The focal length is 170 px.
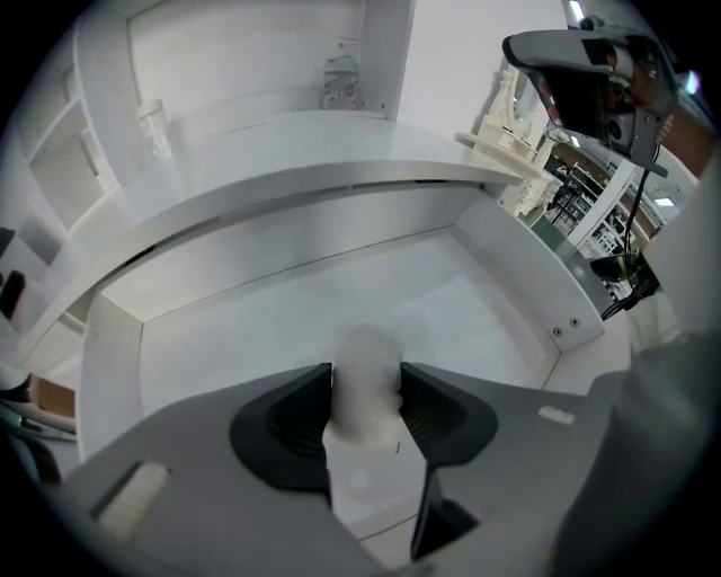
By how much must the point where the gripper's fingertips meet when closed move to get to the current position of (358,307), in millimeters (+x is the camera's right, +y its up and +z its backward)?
(-13, 29, -73)

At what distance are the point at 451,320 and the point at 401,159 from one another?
172 mm

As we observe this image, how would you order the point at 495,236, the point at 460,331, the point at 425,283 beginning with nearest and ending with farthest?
1. the point at 460,331
2. the point at 425,283
3. the point at 495,236

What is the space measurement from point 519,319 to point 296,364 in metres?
0.29

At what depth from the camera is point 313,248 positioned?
192mm

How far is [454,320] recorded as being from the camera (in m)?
0.18

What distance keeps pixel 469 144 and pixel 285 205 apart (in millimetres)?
1065

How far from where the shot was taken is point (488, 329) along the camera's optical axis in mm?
180

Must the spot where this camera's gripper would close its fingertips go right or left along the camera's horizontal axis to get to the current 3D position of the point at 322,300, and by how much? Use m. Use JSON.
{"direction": "left", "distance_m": 0.052}

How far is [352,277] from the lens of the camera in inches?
7.99

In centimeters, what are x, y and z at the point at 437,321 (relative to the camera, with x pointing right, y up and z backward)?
(8.5, -4.2, -18.1)

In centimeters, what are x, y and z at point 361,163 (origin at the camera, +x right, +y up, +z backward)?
(-0.1, 7.7, -9.5)

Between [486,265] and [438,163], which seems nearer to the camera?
[438,163]

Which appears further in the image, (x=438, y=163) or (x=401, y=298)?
(x=401, y=298)

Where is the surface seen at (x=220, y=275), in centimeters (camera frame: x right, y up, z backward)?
(-15.6, 1.0, -15.3)

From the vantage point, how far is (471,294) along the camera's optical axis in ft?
0.68

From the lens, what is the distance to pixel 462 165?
0.409ft

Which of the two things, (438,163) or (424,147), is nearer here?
(438,163)

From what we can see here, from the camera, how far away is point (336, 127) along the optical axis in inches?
7.13

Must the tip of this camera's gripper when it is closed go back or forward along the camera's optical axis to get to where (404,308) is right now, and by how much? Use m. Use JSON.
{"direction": "forward", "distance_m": 0.078}

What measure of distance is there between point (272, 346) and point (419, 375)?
0.457 feet

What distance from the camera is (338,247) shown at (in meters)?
0.21

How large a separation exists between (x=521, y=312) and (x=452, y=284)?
124 millimetres

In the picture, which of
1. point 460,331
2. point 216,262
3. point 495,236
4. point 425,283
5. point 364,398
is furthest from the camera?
point 495,236

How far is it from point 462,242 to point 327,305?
0.25 metres

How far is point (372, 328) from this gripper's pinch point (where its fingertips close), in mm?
61

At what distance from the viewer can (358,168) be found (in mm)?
97
